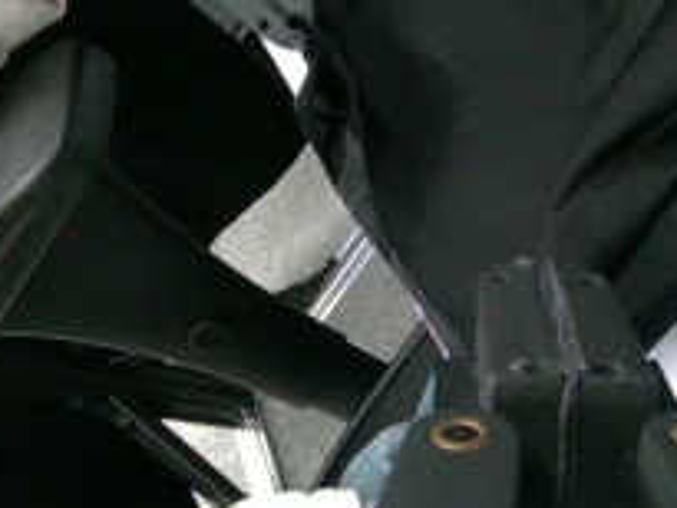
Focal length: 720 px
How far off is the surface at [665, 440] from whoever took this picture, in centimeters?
I'd say 6.3 centimeters.
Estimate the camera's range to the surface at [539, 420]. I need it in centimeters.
The depth is 7.5 centimeters.
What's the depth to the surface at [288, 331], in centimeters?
46.0 centimeters or so.
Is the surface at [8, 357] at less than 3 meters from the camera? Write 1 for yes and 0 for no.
1
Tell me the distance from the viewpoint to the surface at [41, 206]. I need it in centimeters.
31.1 centimeters or so.
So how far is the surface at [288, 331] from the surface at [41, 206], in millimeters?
Best guess: 186 millimeters.
